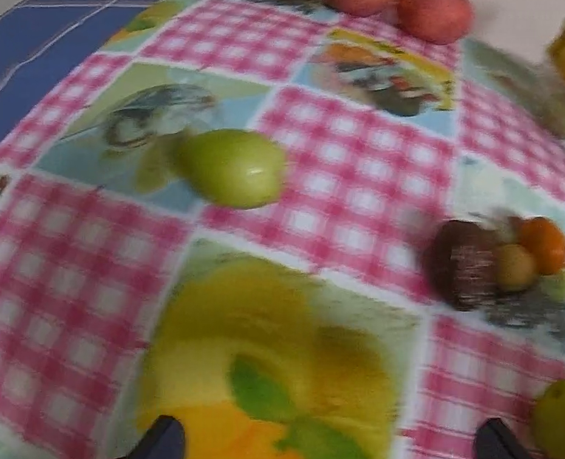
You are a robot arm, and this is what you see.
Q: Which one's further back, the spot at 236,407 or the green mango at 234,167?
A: The green mango at 234,167
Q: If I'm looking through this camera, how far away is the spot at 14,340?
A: Approximately 0.13 m
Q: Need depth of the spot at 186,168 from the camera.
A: Approximately 0.17 m
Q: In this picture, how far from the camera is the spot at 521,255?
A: Approximately 0.16 m
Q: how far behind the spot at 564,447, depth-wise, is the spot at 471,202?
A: Approximately 0.09 m
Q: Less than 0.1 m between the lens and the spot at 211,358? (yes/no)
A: No
